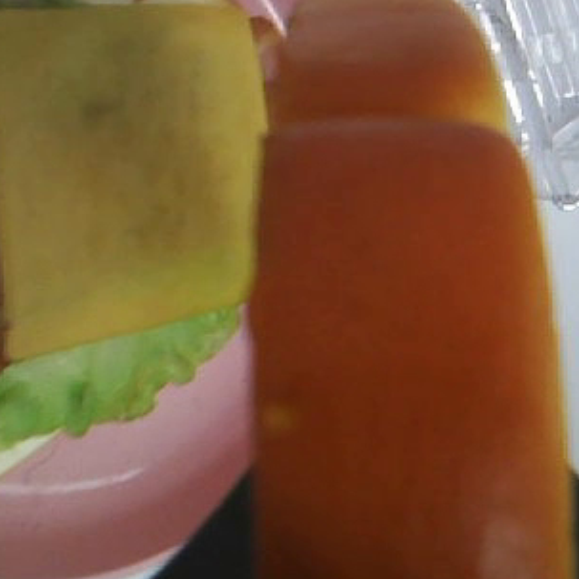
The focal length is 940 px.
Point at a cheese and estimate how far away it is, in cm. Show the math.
Position in the image: (121, 115)
Opposite edges: (106, 6), (148, 326)
Apparent size = sqrt((148 - 106)^2 + (326 - 6)^2) = 323 px
Actual size ≈ 8.6 cm
Distance = focal length * actual size / apparent size = 940 * 8.6 / 323 = 25.0 cm
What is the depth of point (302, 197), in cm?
6.3
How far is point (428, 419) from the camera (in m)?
0.058
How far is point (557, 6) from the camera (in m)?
0.425
